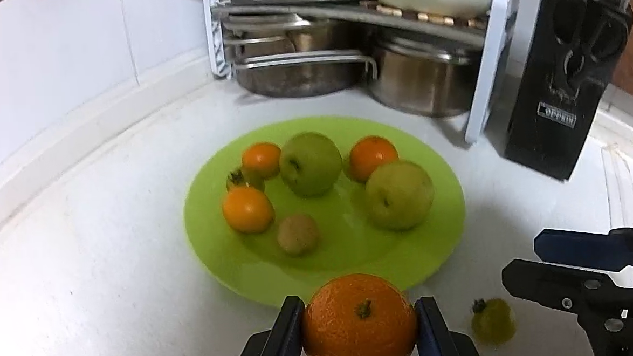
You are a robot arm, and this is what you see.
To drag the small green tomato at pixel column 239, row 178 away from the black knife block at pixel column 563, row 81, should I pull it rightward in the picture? no
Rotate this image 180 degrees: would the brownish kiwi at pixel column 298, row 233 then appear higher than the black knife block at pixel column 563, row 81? yes
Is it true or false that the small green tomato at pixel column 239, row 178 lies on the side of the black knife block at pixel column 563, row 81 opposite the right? true
